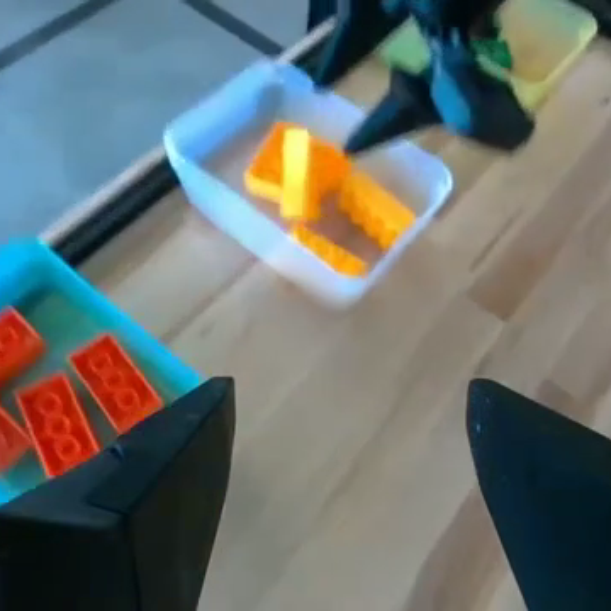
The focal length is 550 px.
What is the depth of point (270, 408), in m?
0.376
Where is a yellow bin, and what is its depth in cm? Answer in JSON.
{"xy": [550, 28], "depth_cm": 51.8}
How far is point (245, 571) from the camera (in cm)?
33.0
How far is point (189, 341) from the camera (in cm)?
39.3
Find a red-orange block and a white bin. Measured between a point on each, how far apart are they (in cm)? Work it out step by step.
Red-orange block: pixel (112, 379), depth ≈ 35.2 cm
White bin: pixel (214, 136), depth ≈ 44.6 cm
Gap in the image plane ≈ 19.2 cm
Depth gap = 44.6 - 35.2 = 9.4 cm
Distance = sqrt(gap in the image plane^2 + depth gap^2) = sqrt(19.2^2 + 9.4^2) = 21.4 cm
